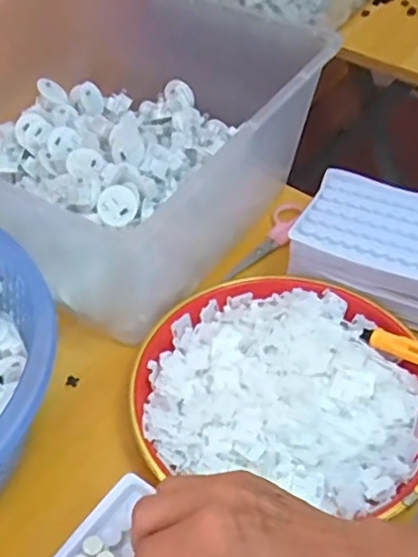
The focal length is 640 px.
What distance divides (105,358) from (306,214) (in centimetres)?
20.1

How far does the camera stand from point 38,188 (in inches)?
23.10

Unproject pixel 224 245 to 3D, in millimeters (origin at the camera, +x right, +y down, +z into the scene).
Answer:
(13, -26, 556)

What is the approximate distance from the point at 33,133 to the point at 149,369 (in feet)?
0.882

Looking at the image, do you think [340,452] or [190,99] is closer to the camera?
[340,452]

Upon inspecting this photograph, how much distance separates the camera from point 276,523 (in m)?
0.279

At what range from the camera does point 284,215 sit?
2.022 ft

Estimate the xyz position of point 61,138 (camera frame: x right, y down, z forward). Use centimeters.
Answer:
(-13.7, -12.7, 60.9)

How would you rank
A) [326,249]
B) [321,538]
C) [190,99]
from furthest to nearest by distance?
[190,99] → [326,249] → [321,538]

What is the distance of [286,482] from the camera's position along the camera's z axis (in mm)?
405

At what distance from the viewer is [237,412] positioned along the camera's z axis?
432 millimetres

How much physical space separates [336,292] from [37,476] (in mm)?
271

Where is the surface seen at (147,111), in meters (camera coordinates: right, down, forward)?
(-0.063, -0.166, 0.677)

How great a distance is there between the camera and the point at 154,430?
42.6 cm

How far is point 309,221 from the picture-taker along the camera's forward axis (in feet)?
1.744

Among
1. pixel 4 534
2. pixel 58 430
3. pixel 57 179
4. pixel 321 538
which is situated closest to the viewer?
pixel 321 538

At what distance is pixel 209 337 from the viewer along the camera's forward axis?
1.616 feet

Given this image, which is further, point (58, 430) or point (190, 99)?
point (190, 99)

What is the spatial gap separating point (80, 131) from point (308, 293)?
10.55 inches

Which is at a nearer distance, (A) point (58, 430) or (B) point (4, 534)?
(B) point (4, 534)

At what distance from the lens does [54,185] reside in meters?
0.573

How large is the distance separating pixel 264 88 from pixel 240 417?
350mm
